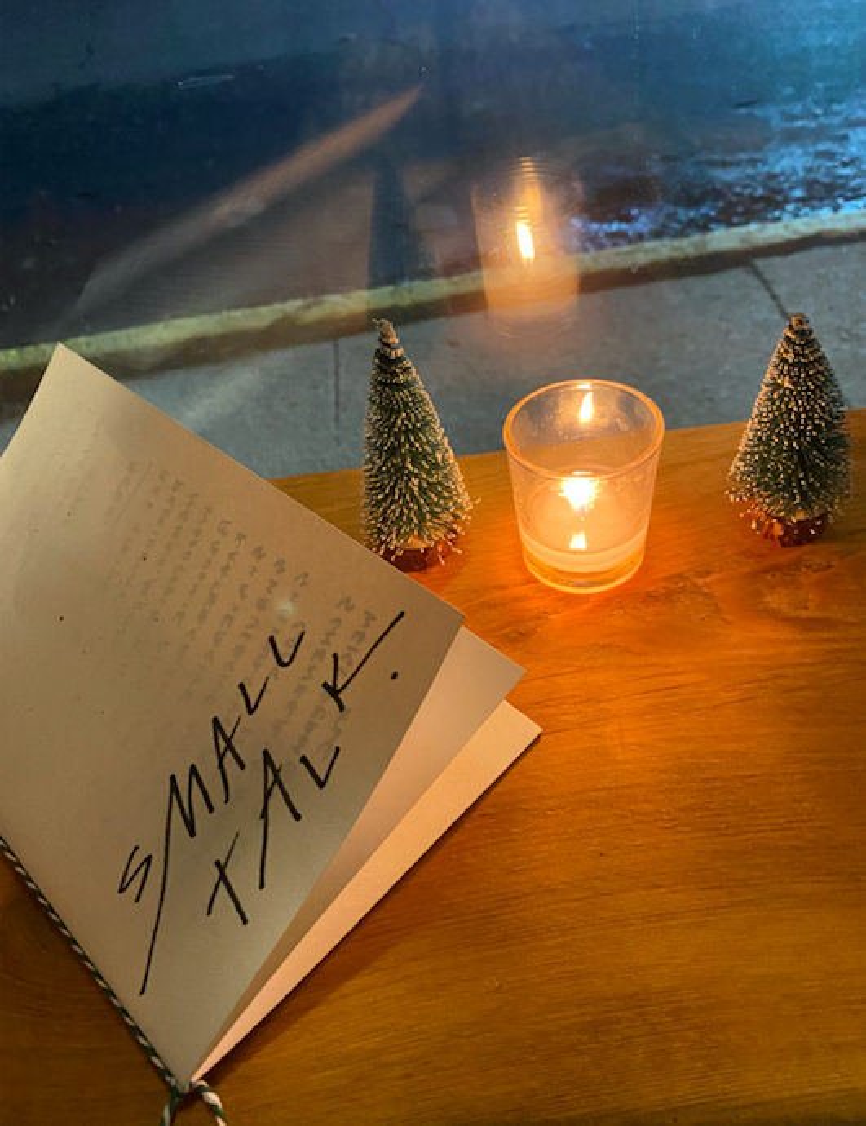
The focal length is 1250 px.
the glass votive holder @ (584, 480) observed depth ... 40.1 cm
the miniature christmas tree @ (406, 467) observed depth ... 41.9 cm
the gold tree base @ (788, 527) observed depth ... 42.4 cm
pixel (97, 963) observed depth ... 34.7 cm
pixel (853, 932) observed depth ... 34.2 cm
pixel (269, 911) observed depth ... 32.2 cm
